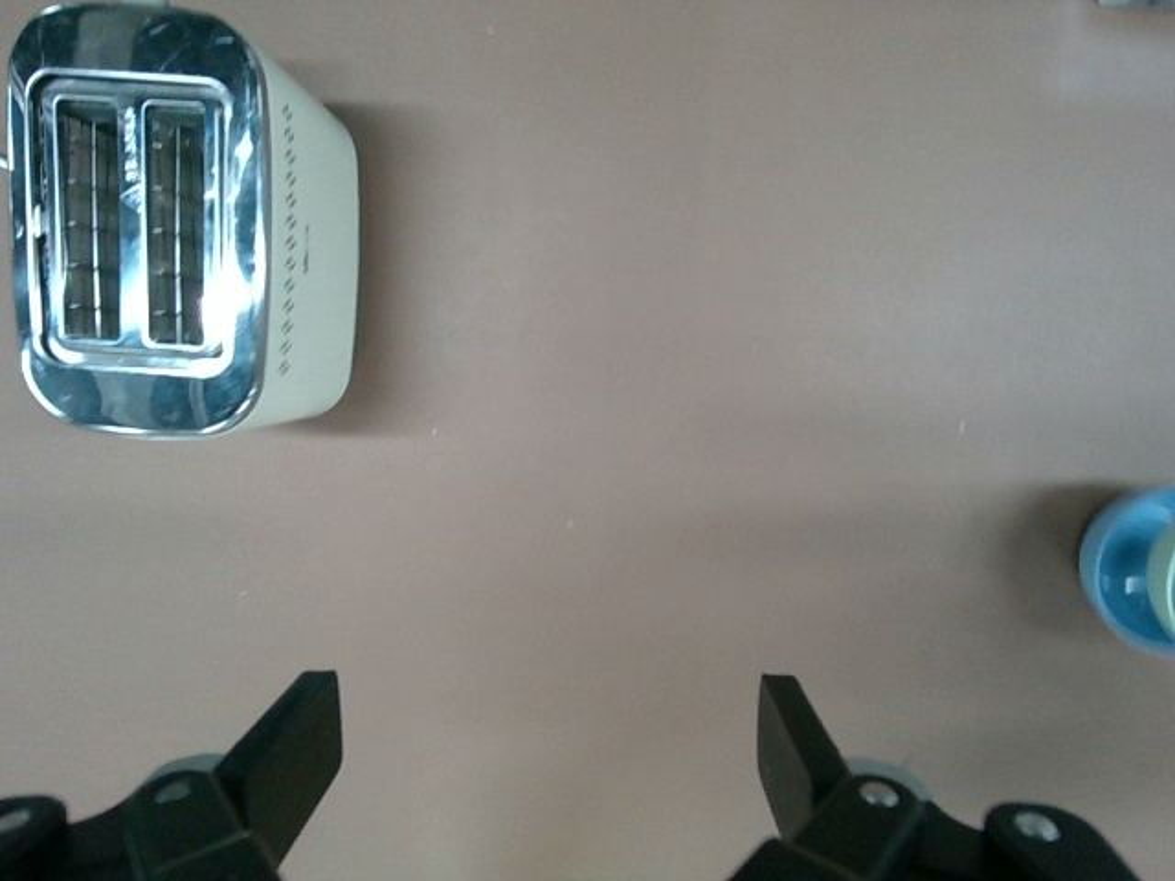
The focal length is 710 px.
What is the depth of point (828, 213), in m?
0.574
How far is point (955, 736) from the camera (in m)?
0.622
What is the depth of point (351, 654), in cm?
62.5
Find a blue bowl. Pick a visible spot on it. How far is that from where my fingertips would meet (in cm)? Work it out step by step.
Where the fingertips would meet: pixel (548, 717), depth ~ 16.4 cm
Blue bowl: pixel (1120, 540), depth ~ 54.4 cm
Ahead = object depth - fingertip depth = 54.4 - 16.4 = 38.0 cm
Right of the fingertips ~ 41.7 cm
Down from the fingertips ~ 0.9 cm
Straight-line distance = sqrt(ahead**2 + right**2 + down**2) = sqrt(38.0**2 + 41.7**2 + 0.9**2) = 56.4 cm
